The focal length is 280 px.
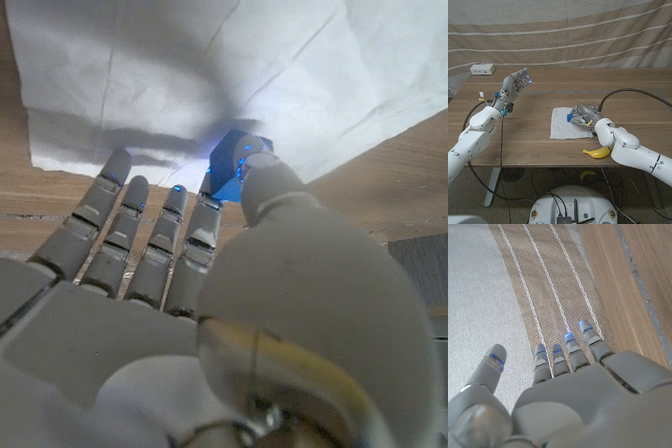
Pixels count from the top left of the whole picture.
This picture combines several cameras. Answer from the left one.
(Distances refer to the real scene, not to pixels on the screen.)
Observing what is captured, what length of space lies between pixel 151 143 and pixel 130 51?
2.71 inches

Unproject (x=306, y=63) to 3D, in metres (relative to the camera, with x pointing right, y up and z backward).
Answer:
(0.032, 0.062, -0.128)

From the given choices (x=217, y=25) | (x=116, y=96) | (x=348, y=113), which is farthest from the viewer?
(x=348, y=113)

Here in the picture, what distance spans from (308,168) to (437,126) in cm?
7.5

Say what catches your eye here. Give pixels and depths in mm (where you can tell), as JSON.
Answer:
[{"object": "tissue paper", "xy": [183, 75], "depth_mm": 120}, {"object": "blue block", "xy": [227, 160]}]

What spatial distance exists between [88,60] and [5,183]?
0.499ft

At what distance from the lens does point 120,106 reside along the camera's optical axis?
131 millimetres

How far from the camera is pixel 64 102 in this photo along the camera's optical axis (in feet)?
0.40

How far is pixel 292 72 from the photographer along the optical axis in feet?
0.43

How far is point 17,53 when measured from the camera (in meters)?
0.09

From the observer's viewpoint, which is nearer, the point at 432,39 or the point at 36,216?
the point at 432,39

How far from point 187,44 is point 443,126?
0.18m

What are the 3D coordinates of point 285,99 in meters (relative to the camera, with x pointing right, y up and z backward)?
(0.028, 0.057, -0.150)

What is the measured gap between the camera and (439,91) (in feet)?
0.55

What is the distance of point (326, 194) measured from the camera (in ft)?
1.08

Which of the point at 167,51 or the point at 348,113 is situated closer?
the point at 167,51

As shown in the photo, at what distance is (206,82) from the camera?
0.13 metres

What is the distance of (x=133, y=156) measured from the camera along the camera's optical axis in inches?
7.12
